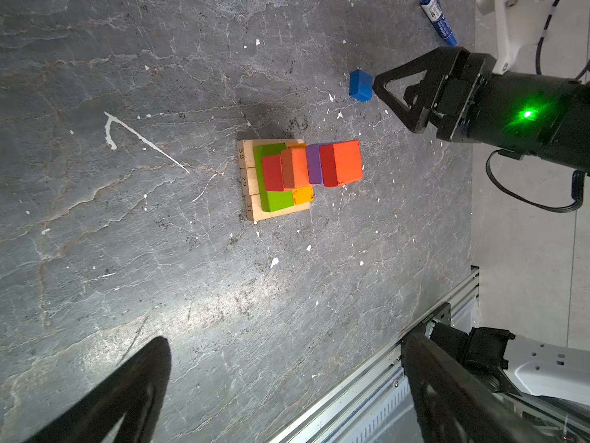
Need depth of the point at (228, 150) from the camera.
Approx. 236 millimeters

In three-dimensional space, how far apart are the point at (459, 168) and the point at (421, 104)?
Approx. 448 millimeters

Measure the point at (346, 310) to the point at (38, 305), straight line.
Approx. 327 millimeters

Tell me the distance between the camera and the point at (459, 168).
Approx. 585 millimeters

